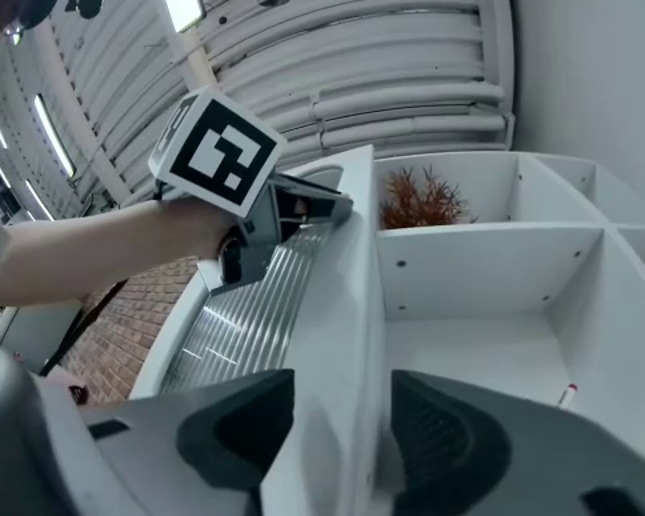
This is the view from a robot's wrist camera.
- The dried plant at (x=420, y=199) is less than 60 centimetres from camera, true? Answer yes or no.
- yes
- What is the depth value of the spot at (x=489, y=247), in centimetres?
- The spot at (x=489, y=247) sits about 23.3 centimetres away.
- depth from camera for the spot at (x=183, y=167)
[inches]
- Its depth is about 4.0 inches.
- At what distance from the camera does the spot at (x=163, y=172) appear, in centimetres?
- Estimated at 9.6 centimetres.
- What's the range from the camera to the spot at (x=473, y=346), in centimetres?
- About 31.4 centimetres from the camera.
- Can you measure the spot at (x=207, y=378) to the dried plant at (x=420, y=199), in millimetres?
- About 453 millimetres.
